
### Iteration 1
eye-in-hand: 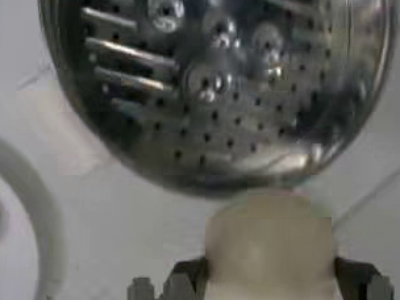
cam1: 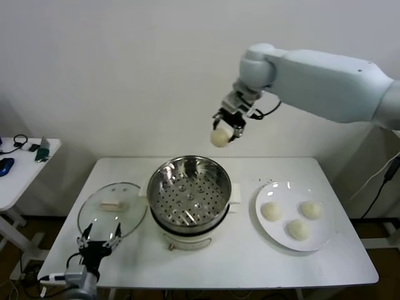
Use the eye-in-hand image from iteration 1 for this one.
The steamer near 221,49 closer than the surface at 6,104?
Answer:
yes
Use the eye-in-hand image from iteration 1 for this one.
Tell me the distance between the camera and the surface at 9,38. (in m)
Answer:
0.51 m

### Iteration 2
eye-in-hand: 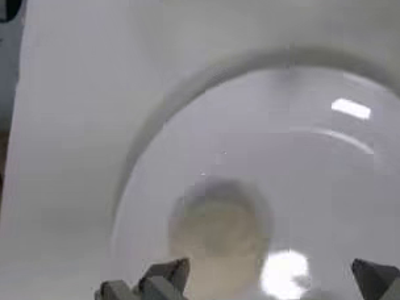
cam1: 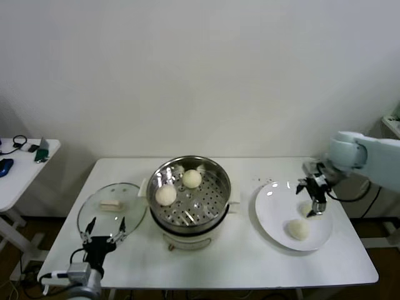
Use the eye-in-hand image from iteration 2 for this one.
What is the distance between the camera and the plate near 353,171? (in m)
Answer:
0.37 m
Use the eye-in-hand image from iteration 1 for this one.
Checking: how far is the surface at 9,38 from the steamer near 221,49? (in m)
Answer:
0.25 m
